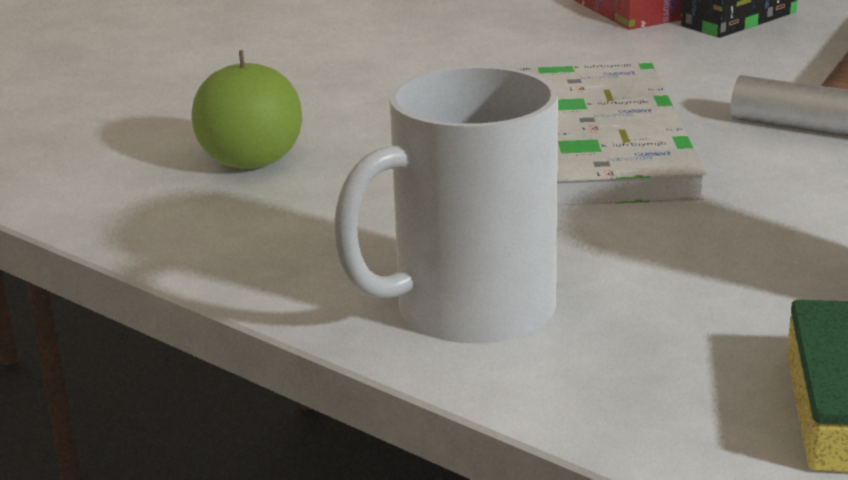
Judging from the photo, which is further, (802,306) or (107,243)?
(107,243)

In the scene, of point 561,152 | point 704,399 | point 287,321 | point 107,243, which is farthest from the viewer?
point 561,152

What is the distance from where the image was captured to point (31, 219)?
0.79 meters

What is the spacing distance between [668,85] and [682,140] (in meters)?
0.13

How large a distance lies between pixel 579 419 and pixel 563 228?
17.8 cm

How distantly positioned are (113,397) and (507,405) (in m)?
1.79

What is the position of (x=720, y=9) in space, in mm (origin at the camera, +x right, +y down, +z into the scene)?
(207, -161, 1006)

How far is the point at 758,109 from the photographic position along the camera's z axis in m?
0.86

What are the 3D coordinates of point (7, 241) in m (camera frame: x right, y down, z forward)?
(-0.225, 0.001, 0.778)

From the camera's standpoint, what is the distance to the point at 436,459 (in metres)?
0.62

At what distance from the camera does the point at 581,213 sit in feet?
2.52

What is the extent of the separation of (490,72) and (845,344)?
0.663ft

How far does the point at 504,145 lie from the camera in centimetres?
61.0

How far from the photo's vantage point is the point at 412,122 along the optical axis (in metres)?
0.62

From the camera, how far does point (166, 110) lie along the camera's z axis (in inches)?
36.40

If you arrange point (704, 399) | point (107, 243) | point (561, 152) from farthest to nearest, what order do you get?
point (561, 152)
point (107, 243)
point (704, 399)

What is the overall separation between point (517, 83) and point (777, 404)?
0.610ft

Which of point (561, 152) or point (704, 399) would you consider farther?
point (561, 152)

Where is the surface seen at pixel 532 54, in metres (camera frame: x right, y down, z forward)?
(0.075, -0.128, 0.997)

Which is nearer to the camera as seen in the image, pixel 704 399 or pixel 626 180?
pixel 704 399

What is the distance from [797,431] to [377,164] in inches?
8.08

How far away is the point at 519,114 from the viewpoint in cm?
67.0

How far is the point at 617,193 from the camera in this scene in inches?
30.62
